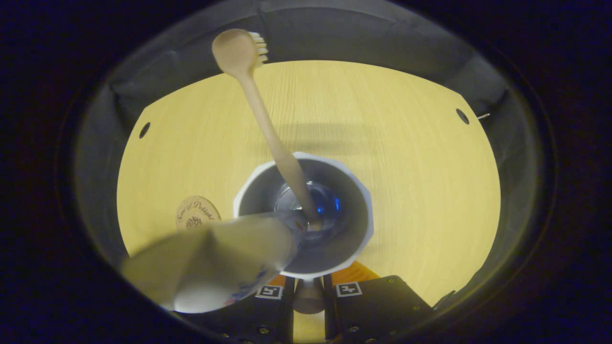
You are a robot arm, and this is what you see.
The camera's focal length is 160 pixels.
[INFO] farther target (pixel (187, 120), pixel (181, 195)): pixel (187, 120)
[INFO] closer: pixel (319, 271) or pixel (286, 76): pixel (319, 271)
[INFO] pixel (375, 152) camera distance (cm): 19
